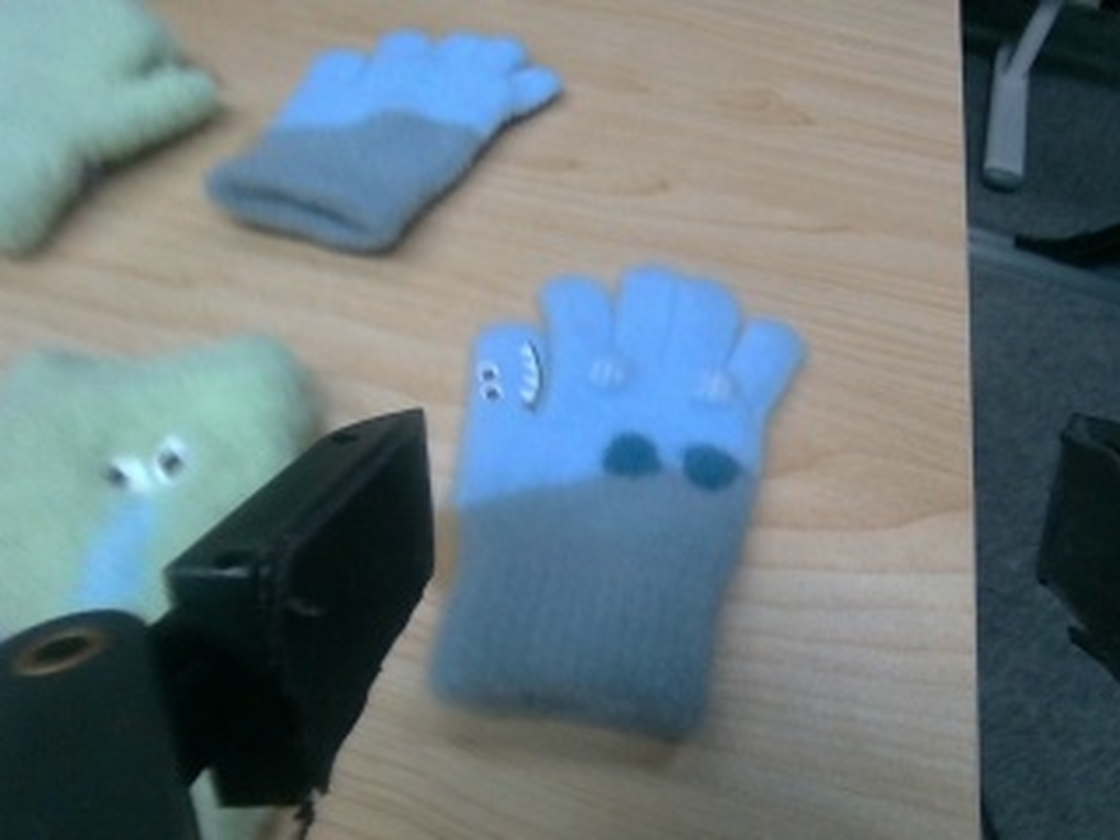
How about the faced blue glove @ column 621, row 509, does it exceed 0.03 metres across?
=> yes
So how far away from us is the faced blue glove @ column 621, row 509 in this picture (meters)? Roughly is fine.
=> 0.17 metres
